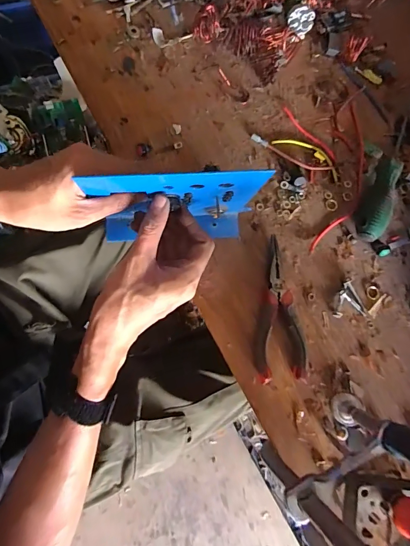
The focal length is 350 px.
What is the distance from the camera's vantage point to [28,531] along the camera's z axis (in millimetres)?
298

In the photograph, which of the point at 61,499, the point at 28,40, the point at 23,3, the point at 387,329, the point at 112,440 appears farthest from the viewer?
the point at 28,40

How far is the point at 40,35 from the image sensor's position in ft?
3.098

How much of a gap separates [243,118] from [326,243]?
0.193 metres

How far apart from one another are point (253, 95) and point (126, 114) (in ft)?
0.575

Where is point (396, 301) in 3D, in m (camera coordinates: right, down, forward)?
(0.215, 0.026, 0.428)

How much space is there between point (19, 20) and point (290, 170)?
1.015 meters

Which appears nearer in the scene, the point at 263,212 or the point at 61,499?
the point at 61,499

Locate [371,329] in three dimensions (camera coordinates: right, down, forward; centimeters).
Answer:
(18.2, 5.7, 42.1)

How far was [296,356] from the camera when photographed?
15.34 inches

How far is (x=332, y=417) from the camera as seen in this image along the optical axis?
0.401 m

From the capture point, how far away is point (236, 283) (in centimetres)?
40.8

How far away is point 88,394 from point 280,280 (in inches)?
8.99

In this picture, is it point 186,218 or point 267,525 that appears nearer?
point 186,218

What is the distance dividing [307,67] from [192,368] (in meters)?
0.470

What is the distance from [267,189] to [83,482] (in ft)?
1.179

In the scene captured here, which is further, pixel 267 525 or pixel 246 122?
pixel 267 525

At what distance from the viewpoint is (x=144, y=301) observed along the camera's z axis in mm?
298

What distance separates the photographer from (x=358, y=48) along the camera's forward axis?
1.499 ft

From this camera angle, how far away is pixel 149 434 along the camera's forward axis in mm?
503

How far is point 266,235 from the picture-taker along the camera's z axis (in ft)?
1.376

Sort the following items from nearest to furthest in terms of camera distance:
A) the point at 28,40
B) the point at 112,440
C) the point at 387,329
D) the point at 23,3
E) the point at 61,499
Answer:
the point at 61,499, the point at 387,329, the point at 112,440, the point at 23,3, the point at 28,40

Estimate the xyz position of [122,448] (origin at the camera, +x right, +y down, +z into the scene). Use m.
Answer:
(-0.114, 0.228, 0.494)
